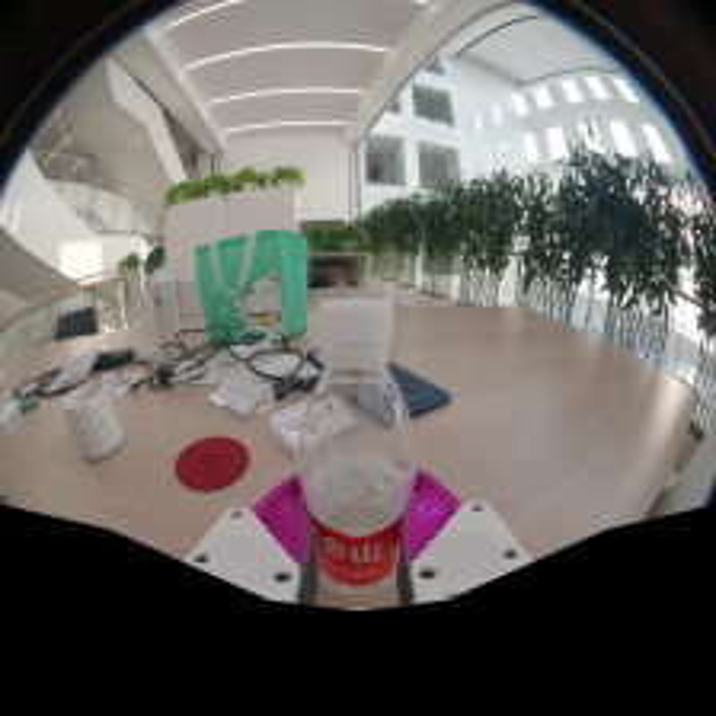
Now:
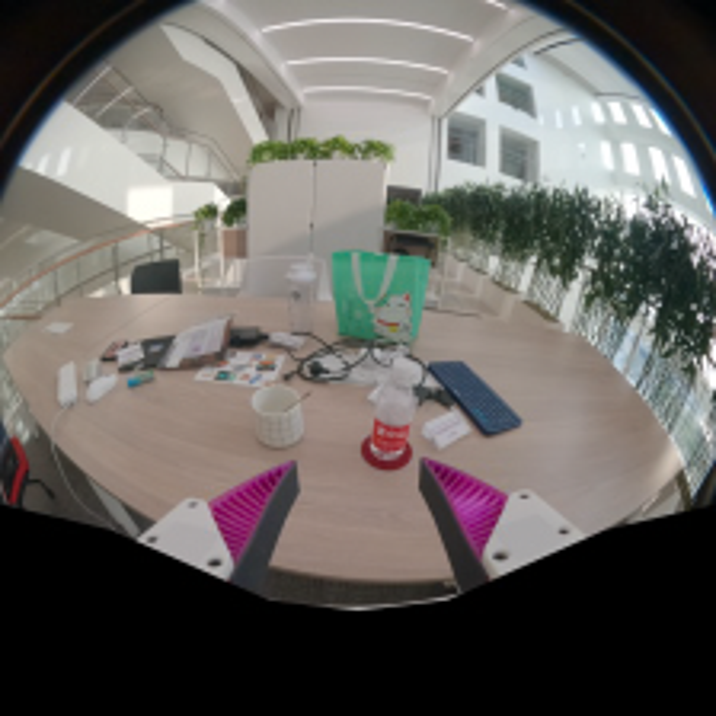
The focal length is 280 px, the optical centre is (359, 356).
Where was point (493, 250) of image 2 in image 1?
[418, 261]
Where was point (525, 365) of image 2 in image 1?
[453, 339]
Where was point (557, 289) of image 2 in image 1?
[490, 281]
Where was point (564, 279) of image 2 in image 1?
[495, 268]
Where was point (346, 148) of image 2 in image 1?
[257, 179]
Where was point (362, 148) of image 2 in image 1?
[272, 177]
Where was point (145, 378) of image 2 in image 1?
[31, 404]
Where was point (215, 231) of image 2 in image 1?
[137, 282]
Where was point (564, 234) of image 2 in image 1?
[487, 223]
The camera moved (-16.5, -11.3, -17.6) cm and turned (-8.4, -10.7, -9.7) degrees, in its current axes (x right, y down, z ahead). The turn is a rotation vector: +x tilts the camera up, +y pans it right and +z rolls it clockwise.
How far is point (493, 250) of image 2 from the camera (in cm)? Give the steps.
Match in image 1: (418, 261)
Lens distortion: too large to triangulate
Depth by eye ~ 328.1 cm
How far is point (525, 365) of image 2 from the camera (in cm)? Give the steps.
Match in image 1: (453, 339)
Lens distortion: too large to triangulate
Depth by eye ~ 76.2 cm
